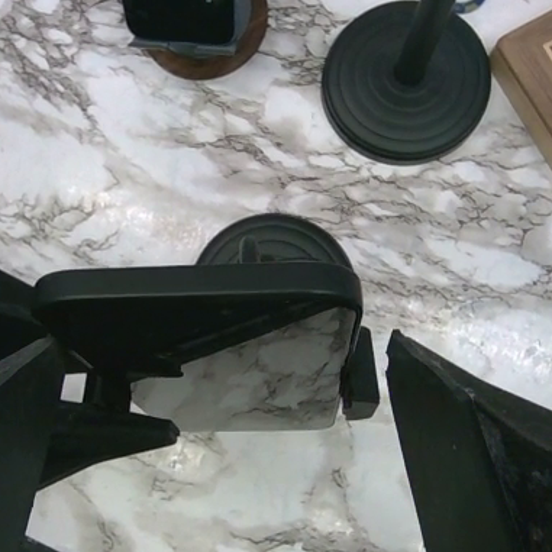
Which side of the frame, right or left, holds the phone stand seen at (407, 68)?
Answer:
right
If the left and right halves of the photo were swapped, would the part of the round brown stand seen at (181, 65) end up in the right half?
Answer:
yes
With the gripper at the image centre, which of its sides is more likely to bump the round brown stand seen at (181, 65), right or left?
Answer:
left
